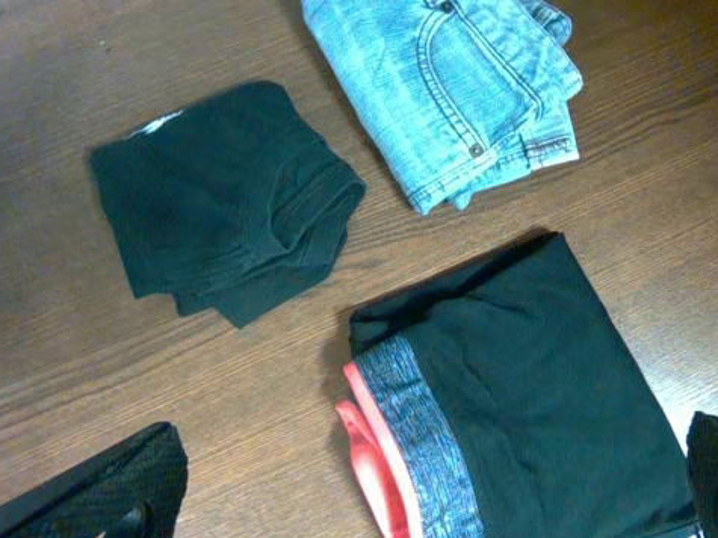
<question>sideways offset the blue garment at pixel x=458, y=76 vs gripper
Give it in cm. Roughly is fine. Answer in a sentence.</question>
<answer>Seen from the wrist camera, the blue garment at pixel x=458, y=76 is offset from the fingertips by 3 centimetres right.</answer>
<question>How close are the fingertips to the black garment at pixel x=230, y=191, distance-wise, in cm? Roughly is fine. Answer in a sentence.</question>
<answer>The straight-line distance between the gripper tips and the black garment at pixel x=230, y=191 is 29 centimetres.</answer>
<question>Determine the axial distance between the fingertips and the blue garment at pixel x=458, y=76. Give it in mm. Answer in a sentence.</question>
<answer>To be level with the blue garment at pixel x=458, y=76, the gripper must still advance 305 millimetres.</answer>
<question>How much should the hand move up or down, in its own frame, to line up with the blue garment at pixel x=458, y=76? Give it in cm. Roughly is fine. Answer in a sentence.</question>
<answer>For the arm to point straight at the blue garment at pixel x=458, y=76, its up/down shift in the gripper's frame is 5 centimetres up.</answer>
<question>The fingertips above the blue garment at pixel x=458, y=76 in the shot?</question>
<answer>No.</answer>
